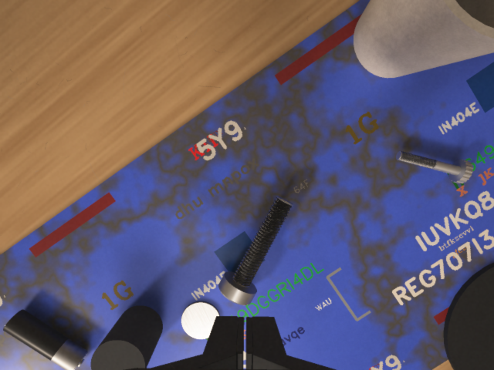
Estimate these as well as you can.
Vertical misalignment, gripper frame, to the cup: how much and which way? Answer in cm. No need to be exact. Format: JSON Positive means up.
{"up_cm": 11}
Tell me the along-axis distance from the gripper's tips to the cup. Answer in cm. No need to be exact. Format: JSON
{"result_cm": 1}
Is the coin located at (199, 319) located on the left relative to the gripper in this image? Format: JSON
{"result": true}
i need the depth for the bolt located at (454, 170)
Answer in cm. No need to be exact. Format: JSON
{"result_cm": 18}
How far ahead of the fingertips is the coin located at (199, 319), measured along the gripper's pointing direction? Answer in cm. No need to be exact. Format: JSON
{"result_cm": 8}
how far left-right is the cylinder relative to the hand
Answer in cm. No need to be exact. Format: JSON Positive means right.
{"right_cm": -6}
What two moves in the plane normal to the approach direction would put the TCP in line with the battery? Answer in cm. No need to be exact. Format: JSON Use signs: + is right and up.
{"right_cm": -12, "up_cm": -5}
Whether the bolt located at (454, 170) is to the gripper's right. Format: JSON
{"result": true}
